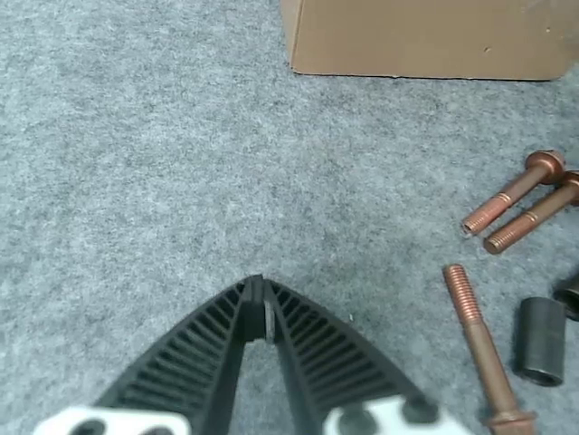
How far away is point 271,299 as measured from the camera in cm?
11.7

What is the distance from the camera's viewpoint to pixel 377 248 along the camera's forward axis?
201mm

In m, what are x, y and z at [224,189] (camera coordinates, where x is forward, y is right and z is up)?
(0.206, -0.032, 0.014)

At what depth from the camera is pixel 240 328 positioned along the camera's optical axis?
111 mm

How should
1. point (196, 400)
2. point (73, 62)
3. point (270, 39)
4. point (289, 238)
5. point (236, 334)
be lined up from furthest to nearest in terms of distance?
point (270, 39) → point (73, 62) → point (289, 238) → point (236, 334) → point (196, 400)

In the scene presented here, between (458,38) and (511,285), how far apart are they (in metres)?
0.142

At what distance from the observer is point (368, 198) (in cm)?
21.5

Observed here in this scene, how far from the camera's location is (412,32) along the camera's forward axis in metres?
0.232

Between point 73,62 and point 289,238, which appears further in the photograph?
point 73,62

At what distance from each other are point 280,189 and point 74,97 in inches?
4.84

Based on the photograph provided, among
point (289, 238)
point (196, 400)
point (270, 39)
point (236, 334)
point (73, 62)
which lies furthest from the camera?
point (270, 39)

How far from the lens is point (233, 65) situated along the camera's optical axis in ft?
0.819

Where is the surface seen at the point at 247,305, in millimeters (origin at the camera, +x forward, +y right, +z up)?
(115, -12, -25)

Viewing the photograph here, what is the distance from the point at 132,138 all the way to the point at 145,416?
171mm

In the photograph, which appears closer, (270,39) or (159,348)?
(159,348)

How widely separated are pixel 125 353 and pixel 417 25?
0.221 metres

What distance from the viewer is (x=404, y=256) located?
201 millimetres

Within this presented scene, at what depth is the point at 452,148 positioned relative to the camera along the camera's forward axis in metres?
0.240

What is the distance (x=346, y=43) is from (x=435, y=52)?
0.055 meters

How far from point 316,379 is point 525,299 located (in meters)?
0.145

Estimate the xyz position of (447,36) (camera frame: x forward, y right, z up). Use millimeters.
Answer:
(236, 91, 104)

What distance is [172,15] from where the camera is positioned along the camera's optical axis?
0.265 metres
